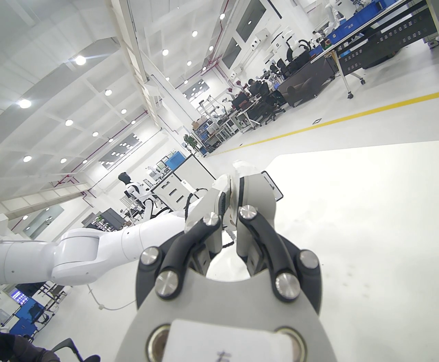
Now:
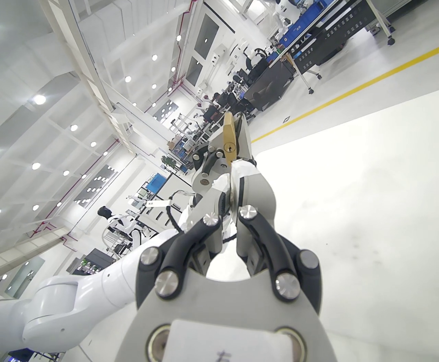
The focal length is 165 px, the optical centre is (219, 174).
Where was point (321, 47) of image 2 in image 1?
[372, 50]
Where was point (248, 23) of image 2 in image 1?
[297, 9]
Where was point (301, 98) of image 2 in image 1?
[338, 101]
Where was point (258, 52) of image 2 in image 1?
[302, 44]
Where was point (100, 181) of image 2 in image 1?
[124, 147]
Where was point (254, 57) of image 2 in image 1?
[297, 49]
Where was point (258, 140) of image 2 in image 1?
[282, 137]
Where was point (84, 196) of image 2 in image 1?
[108, 158]
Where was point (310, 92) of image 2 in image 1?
[350, 96]
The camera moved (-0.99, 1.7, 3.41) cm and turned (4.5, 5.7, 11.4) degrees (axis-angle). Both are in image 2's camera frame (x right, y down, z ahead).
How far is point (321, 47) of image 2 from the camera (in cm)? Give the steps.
In image 1: (372, 50)
Lens distortion: too large to triangulate
Depth ≈ 207.5 cm
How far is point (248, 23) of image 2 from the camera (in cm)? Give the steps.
In image 1: (297, 9)
Lens distortion: too large to triangulate
Depth ≈ 392.7 cm
